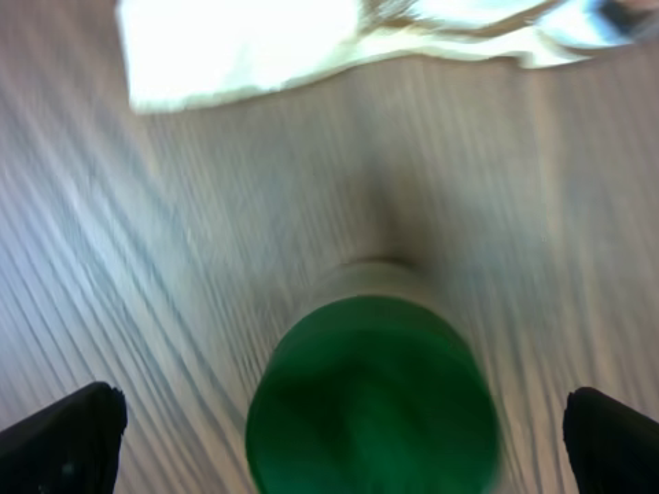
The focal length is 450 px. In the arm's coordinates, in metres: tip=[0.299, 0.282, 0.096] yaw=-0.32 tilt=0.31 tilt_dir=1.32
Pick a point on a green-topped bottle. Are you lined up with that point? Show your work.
Green-topped bottle: pixel (370, 386)
Where the gripper would land: (353, 391)
Gap right in the picture: about 0.004 m
Gap up in the picture: about 0.001 m
Picture right, in the arm's axes = (cos(yaw), sin(yaw)) = (cos(-0.32), sin(-0.32)) = (0.949, -0.315)
Picture up, in the arm's axes = (-sin(yaw), cos(yaw)) = (0.315, 0.949)
Move = gap right * picture right + gap up * picture up = 0.004 * (0.949, -0.315) + 0.001 * (0.315, 0.949) = (0.004, 0.000) m
Target = tip + move = (0.299, 0.282) + (0.004, 0.000) = (0.303, 0.282) m
Distance to move = sqrt(0.004^2 + 0.000^2) = 0.004 m
Lined up (within 0.02 m)? 0.004 < 0.02, so yes
